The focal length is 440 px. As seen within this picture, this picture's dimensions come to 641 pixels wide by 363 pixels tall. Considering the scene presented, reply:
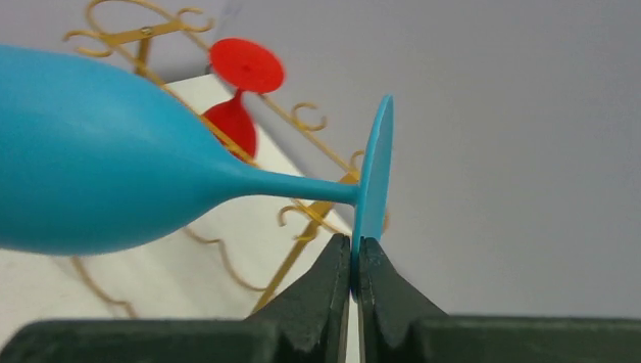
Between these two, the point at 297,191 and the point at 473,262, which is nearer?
the point at 297,191

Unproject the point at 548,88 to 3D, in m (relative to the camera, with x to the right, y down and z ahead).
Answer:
(0.275, -0.112, 0.510)

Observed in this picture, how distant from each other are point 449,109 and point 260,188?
1.648 feet

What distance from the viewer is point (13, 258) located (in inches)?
22.64

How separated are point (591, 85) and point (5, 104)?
53.0 centimetres

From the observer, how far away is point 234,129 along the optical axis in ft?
1.586

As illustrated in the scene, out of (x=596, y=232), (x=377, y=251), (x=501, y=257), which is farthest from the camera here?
(x=501, y=257)

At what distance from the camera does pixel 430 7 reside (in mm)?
576

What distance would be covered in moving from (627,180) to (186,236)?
598 millimetres

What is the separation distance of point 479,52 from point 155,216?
504 millimetres

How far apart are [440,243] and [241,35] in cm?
52.6

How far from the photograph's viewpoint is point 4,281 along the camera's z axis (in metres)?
0.554

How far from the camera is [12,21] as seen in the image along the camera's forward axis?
24.02 inches

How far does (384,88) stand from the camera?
0.674 meters

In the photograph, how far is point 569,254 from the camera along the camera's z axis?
567 millimetres

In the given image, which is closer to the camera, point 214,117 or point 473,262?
point 214,117

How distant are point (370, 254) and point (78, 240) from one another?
10.4 centimetres

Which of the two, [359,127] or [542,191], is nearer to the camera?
[542,191]

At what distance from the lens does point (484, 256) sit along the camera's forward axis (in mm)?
660

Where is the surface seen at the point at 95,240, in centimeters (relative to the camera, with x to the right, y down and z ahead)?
(-7.7, 2.1, 16.0)

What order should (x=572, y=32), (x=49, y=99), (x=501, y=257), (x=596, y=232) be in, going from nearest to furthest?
1. (x=49, y=99)
2. (x=572, y=32)
3. (x=596, y=232)
4. (x=501, y=257)

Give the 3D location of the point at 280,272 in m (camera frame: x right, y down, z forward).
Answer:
(-0.041, 0.095, 0.470)

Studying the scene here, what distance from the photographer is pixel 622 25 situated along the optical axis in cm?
43.7
